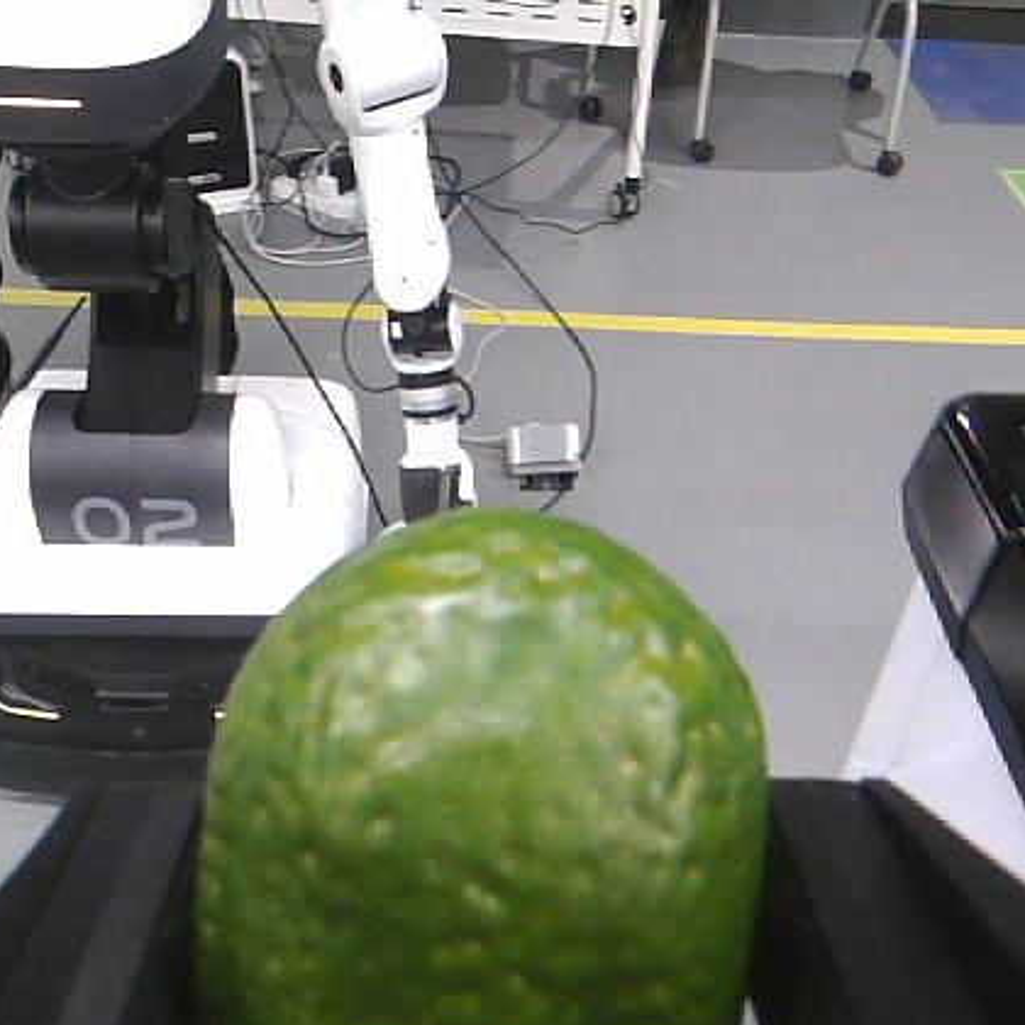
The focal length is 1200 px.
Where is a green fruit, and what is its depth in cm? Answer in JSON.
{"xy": [484, 857], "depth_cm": 9.3}
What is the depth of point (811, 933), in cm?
9.3
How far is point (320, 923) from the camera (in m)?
0.097
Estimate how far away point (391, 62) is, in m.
1.016
